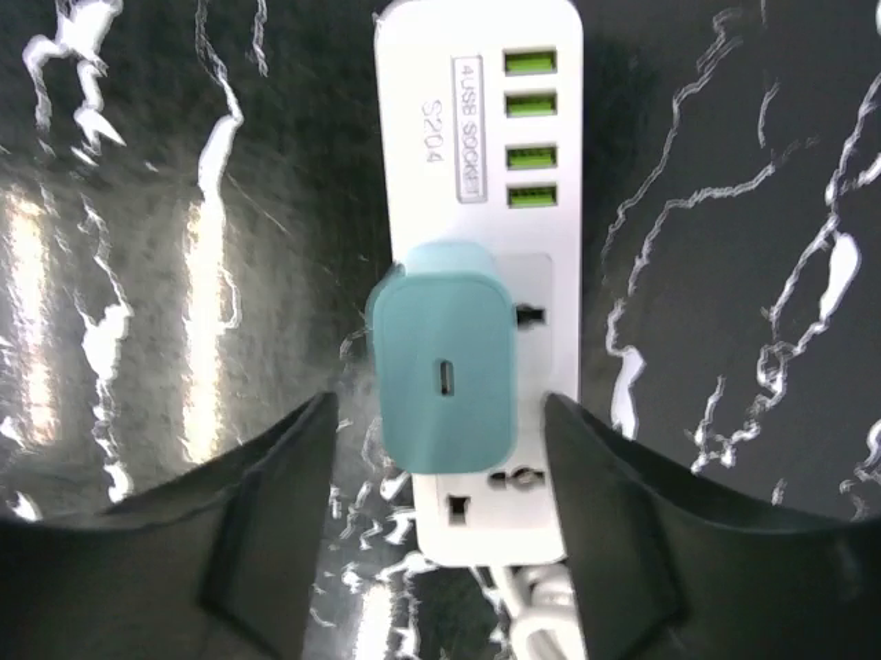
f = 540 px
**Question:** Along the approach direction, how far must the gripper still advance to reach the white power strip? Answer in a sentence.
**Answer:** The forward distance from the fingertips along the approach axis to the white power strip is 4.6 centimetres.

**Question:** Are my finger tips less than 12 centimetres off from the teal-blue plug? Write 1 for yes and 0 for no.
**Answer:** 1

**Question:** The gripper needs to line up with the white power strip; what side-to-side move does that take? Answer in a sentence.
**Answer:** The side-to-side move that centers the gripper on the white power strip is 1.0 centimetres right.

